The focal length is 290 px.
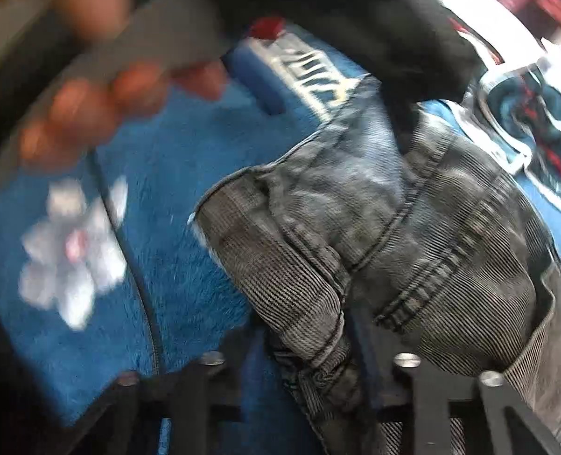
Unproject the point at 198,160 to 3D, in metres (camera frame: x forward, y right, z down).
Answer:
(0.151, -0.046, -0.037)

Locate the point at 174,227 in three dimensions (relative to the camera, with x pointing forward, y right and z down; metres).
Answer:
(0.128, -0.050, 0.000)

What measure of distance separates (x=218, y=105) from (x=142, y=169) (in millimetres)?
69

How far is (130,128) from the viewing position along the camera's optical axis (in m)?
0.158

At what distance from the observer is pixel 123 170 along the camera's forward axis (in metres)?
0.141

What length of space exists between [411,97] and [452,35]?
3.0cm

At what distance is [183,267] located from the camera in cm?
11.9

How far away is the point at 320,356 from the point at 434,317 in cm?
4.7

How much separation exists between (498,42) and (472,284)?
34.8 centimetres

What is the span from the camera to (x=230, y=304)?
0.375ft

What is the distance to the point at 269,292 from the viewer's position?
9.9 centimetres

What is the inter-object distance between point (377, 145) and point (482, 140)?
7.15 inches

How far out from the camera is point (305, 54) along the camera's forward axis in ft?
0.804

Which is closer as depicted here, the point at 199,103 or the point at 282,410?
the point at 282,410

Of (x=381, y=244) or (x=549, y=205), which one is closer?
(x=381, y=244)

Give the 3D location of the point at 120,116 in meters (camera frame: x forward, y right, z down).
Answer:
(0.065, -0.044, -0.030)

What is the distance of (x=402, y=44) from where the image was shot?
0.072 m

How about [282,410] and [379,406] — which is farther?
[282,410]

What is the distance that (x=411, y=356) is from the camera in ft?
0.241

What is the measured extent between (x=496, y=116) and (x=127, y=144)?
360 millimetres

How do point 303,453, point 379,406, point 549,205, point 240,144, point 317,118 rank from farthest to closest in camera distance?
1. point 549,205
2. point 317,118
3. point 240,144
4. point 303,453
5. point 379,406

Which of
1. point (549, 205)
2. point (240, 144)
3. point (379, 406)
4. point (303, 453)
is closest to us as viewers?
point (379, 406)

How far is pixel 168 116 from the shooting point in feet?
0.548
